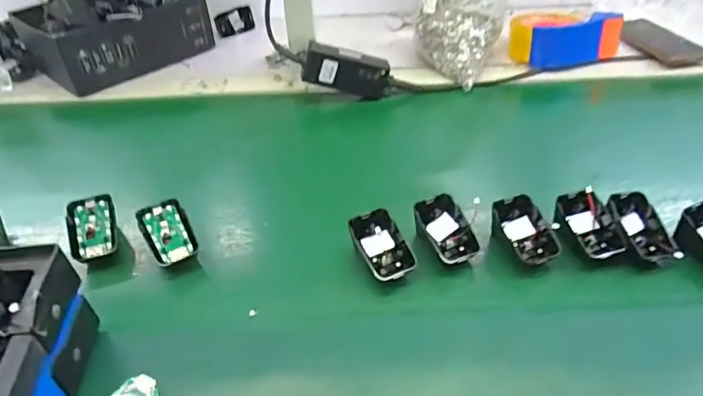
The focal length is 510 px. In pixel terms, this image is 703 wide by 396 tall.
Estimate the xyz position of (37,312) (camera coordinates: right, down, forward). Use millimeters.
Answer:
(-211, 77, 343)

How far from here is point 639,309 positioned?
1.511 feet

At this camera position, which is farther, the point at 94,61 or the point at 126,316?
the point at 94,61

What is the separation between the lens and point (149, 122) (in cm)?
78.9

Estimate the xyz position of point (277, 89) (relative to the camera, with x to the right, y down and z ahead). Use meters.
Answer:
(-0.109, -0.159, 0.749)

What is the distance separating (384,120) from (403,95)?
0.045 meters

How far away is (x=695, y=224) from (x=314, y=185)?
1.602ft

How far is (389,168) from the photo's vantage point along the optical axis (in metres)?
0.775

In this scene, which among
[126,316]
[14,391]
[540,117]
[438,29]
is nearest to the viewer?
[14,391]

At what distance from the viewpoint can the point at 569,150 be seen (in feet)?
2.805

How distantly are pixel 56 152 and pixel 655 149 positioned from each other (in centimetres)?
97.0

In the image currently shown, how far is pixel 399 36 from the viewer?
3.026ft

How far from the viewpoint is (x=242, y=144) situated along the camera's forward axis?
79.0 cm

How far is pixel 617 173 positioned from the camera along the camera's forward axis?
0.841 meters

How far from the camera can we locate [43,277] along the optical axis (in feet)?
1.172

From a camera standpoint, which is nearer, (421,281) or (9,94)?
(421,281)

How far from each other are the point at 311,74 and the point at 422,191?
0.817ft

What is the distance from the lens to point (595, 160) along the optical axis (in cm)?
84.9

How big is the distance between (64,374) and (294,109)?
0.476m

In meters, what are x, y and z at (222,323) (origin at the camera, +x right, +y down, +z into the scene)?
(-0.114, 0.111, 0.451)

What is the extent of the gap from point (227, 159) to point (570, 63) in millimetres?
547

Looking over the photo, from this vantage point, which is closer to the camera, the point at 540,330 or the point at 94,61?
the point at 540,330

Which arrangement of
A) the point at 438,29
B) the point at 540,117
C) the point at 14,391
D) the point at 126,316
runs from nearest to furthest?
the point at 14,391 → the point at 126,316 → the point at 438,29 → the point at 540,117
